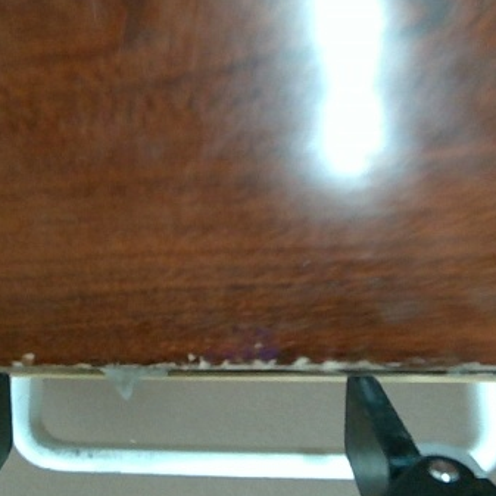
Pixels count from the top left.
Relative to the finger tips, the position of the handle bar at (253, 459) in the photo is lower.
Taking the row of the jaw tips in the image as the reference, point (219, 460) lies below it.
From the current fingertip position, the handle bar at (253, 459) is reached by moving 0.024 metres right, 0.035 metres down and 0.031 metres forward.
